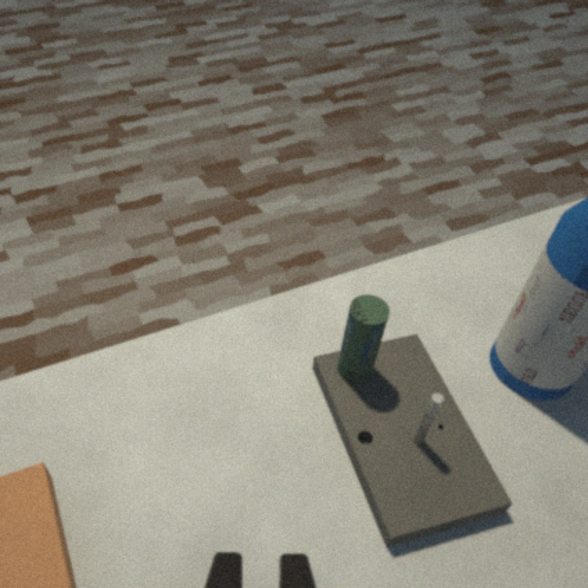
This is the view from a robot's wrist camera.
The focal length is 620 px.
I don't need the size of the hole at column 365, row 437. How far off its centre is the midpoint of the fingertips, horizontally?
17.6 centimeters
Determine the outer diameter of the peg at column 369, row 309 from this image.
2.5 centimeters
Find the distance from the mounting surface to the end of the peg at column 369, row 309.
6.6 centimeters
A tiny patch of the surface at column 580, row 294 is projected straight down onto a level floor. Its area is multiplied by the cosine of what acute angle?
90 degrees
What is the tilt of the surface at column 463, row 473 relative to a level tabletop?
0 degrees
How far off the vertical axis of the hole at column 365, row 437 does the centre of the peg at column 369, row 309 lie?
5.5 centimeters
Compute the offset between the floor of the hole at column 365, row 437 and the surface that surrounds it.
1.0 centimeters
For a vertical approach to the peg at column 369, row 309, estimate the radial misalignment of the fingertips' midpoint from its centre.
22.6 centimeters
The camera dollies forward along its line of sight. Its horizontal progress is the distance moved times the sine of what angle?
42 degrees
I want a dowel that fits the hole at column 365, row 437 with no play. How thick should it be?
1.0 centimeters
